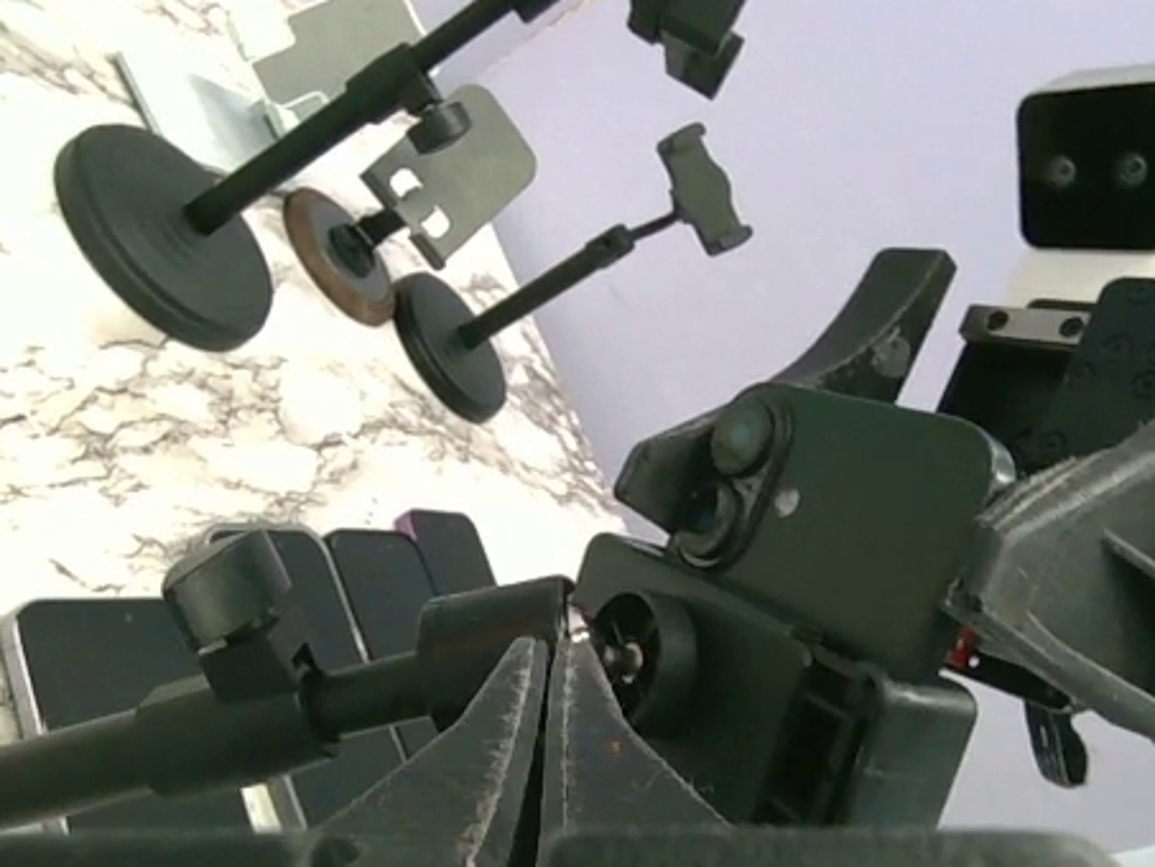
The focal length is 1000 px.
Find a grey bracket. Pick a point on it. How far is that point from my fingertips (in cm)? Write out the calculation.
Where the fingertips would meet: pixel (554, 662), depth ≈ 14.9 cm
Grey bracket: pixel (447, 192), depth ≈ 58.9 cm
Forward = object depth - fingertip depth = 58.9 - 14.9 = 44.0 cm
Right of the fingertips ≈ -8.3 cm
Down from the fingertips ≈ -22.1 cm
Total distance = √(forward² + right² + down²) = √(44.0² + (-8.3)² + (-22.1)²) = 49.9 cm
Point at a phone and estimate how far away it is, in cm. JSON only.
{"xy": [85, 661], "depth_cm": 31.7}
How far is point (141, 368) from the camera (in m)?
0.418
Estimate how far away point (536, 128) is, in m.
0.944
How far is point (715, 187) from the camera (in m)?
0.610
